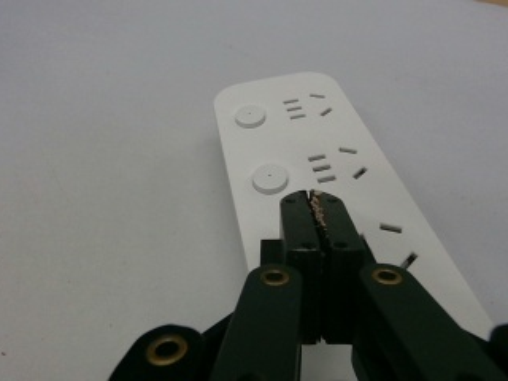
Question: If you measured straight from the round button at (x=272, y=177) to the power strip at (x=313, y=151) with a ruler, what would you get?
Answer: approx. 0.9 inches

Question: How much is the width of the round button at (x=272, y=177)?
Answer: approx. 0.6 inches

Question: Depth estimate for the round button at (x=272, y=177), please.
Answer: approx. 5.5 inches

